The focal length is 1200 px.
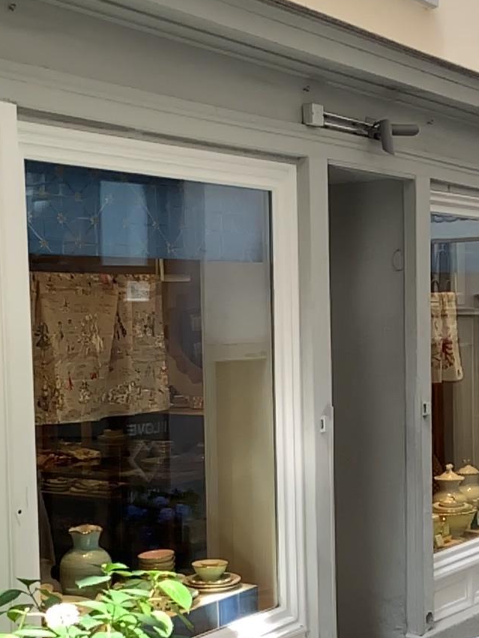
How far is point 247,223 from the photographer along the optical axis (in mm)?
4925

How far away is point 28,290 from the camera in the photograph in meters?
3.93

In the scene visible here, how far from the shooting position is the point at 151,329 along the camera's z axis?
487 centimetres

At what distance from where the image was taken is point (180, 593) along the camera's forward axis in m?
3.16

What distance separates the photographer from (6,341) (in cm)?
375

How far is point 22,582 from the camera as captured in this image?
355 centimetres

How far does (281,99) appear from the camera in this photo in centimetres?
491

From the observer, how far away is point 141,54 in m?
4.25
